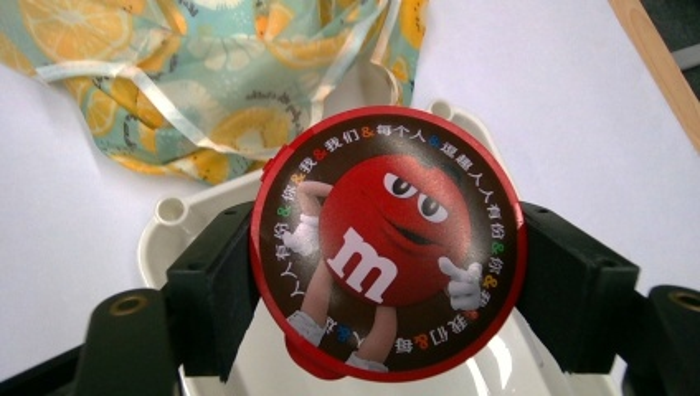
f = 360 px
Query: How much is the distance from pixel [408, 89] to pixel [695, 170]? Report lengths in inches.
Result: 9.6 in
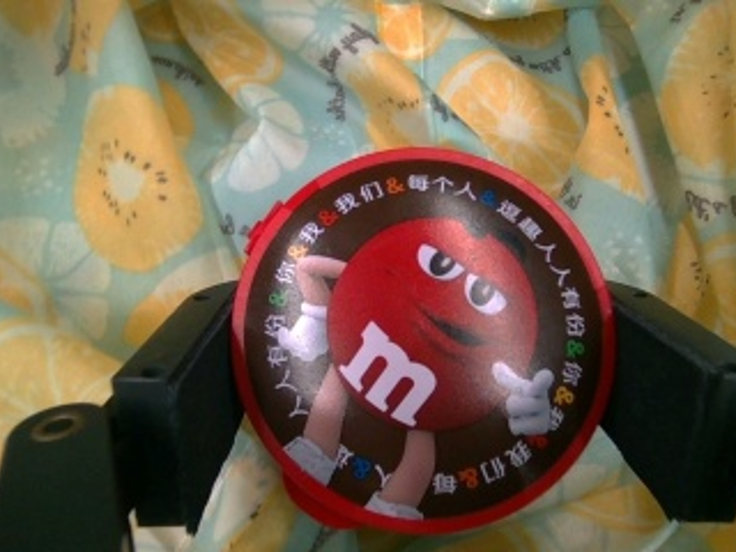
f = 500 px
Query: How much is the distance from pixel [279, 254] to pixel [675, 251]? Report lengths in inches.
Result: 4.1 in
